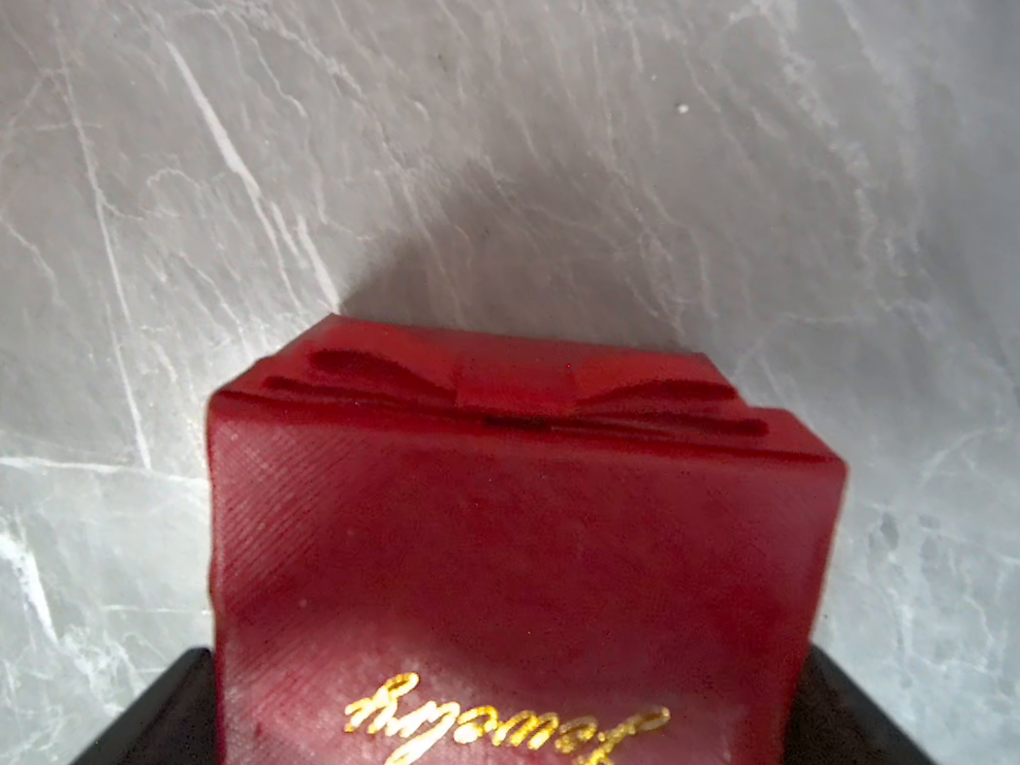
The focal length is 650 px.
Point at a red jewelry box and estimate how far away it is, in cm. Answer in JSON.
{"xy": [524, 535], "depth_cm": 8.5}
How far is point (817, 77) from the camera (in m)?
0.126
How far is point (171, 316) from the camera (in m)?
0.144
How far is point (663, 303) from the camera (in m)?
0.137
